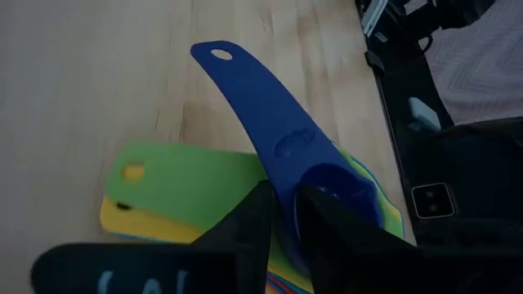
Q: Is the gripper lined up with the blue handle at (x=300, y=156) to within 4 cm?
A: yes
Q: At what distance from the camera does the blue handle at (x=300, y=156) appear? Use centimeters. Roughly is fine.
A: It's 11 cm away.
